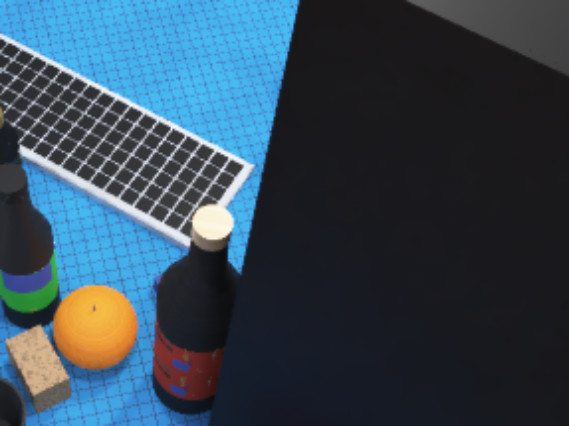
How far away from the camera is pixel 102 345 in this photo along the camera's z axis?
917 millimetres

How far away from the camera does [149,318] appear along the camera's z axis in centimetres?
100.9

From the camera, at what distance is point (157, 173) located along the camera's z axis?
3.571 ft

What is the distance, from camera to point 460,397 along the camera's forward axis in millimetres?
622

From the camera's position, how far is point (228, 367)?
2.510 feet

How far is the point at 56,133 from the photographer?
1.095 meters

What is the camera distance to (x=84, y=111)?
1118 millimetres

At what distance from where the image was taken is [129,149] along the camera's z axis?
1097 millimetres

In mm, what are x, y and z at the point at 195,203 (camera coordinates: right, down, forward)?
(-98, -10, 1071)

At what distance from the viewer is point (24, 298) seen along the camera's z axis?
3.032 feet
